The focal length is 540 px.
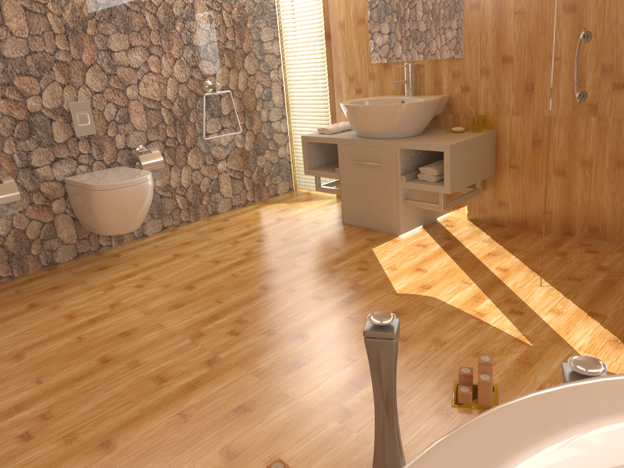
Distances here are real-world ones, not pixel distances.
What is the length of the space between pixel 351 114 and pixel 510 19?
100cm

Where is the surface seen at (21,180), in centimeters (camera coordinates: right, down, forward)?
(-164, -30, 304)

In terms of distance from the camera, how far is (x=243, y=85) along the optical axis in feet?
13.1

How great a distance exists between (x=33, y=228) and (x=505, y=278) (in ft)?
8.55

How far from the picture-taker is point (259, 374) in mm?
1959

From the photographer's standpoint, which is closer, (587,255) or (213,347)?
(213,347)

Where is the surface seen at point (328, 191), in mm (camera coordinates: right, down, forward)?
(112, -288, 3618)

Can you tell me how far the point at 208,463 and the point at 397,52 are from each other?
2.79 m

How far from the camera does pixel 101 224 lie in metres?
3.08

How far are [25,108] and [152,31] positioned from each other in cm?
93

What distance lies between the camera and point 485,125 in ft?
10.5

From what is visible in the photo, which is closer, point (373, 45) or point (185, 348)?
point (185, 348)

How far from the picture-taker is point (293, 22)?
4040 mm

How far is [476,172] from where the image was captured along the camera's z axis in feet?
10.1

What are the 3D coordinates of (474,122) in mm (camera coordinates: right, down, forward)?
(941, -644, 3131)

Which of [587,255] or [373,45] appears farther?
[373,45]

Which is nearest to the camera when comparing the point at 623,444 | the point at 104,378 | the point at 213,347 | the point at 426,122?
the point at 623,444

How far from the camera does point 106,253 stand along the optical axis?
3.41m

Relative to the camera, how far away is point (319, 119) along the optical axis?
4.15m

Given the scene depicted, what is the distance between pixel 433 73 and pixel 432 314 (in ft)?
5.63

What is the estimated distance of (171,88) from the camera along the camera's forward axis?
3594 millimetres

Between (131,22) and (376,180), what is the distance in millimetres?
1794

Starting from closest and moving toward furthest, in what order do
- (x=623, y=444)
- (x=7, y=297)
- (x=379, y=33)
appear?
(x=623, y=444)
(x=7, y=297)
(x=379, y=33)
